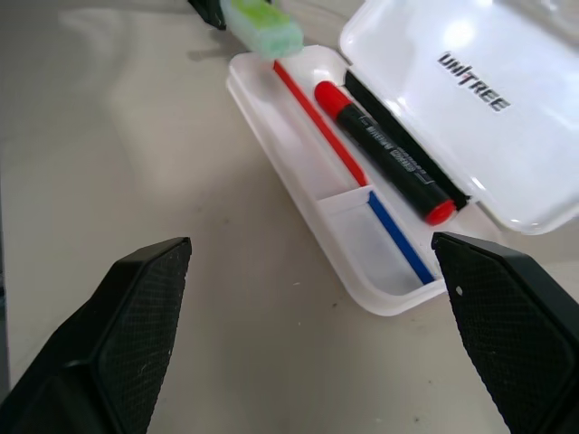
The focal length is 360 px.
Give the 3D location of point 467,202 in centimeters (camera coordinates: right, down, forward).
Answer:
(10.4, -0.8, 20.2)

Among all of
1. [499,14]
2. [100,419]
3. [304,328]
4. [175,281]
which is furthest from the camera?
[499,14]

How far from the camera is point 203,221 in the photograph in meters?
0.195

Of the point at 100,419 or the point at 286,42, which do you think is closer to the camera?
the point at 100,419

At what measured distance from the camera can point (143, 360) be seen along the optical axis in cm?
6.9

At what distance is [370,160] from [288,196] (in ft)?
0.201

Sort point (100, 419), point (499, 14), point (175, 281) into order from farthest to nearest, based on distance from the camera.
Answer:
1. point (499, 14)
2. point (175, 281)
3. point (100, 419)

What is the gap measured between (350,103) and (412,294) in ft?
0.439

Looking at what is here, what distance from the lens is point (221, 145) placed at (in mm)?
229

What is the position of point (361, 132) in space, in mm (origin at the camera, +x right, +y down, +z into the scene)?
(48, -53, 226)

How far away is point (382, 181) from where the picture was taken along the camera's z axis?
0.221m

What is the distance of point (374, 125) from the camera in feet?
0.745

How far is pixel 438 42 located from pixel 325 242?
0.502ft

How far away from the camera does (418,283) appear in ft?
0.599

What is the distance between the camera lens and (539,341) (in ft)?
0.200

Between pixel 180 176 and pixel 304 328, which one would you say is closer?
pixel 304 328

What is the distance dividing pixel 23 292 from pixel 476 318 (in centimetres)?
18.7

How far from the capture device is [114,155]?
217mm

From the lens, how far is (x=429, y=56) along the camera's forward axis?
232mm

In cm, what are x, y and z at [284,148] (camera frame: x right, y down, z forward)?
(0.0, -4.2, 22.5)

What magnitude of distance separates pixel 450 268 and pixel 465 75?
0.173 metres

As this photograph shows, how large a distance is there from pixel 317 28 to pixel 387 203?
0.211 metres

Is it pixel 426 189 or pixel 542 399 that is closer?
pixel 542 399
